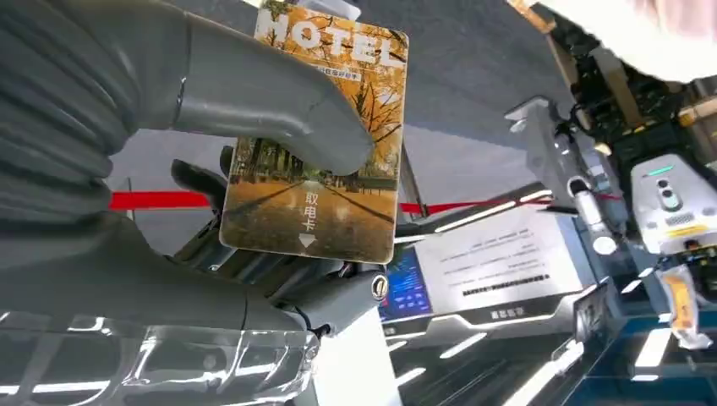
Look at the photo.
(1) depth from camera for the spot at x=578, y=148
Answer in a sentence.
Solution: Judging by eye, the spot at x=578, y=148 is 1.65 metres from the camera.
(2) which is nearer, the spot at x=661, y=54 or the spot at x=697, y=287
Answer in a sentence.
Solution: Between the spot at x=661, y=54 and the spot at x=697, y=287, the one closer to the camera is the spot at x=661, y=54.
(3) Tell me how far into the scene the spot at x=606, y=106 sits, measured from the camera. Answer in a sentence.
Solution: The distance from the camera to the spot at x=606, y=106 comes out to 1.54 metres.
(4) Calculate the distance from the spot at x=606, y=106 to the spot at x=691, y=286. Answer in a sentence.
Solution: The Euclidean distance from the spot at x=606, y=106 to the spot at x=691, y=286 measures 0.77 metres.
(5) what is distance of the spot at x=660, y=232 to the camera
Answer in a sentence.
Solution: Looking through the camera, the spot at x=660, y=232 is about 1.32 metres away.
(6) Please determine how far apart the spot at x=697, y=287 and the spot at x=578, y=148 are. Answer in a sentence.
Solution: The distance of the spot at x=697, y=287 from the spot at x=578, y=148 is about 0.69 metres.
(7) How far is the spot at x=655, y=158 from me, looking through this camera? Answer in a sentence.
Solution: From the viewpoint of this photo, the spot at x=655, y=158 is 1.36 metres away.
